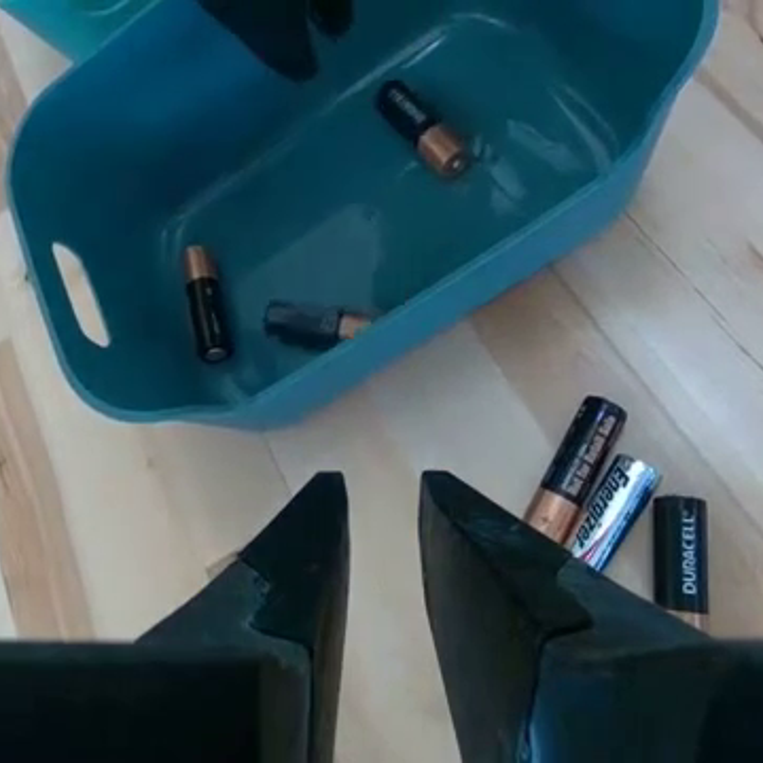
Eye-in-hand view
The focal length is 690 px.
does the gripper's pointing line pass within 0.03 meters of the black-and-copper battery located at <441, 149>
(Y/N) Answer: N
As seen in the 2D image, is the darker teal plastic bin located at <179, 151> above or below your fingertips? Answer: above
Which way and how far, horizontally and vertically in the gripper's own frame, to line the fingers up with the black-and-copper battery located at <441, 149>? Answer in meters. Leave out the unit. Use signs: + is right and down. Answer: 0.038, -0.049
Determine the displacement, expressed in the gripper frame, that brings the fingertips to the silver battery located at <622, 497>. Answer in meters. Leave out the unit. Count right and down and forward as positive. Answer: 0.081, 0.046, 0.084
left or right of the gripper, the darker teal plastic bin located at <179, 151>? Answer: left
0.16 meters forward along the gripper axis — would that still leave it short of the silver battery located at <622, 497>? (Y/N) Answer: N
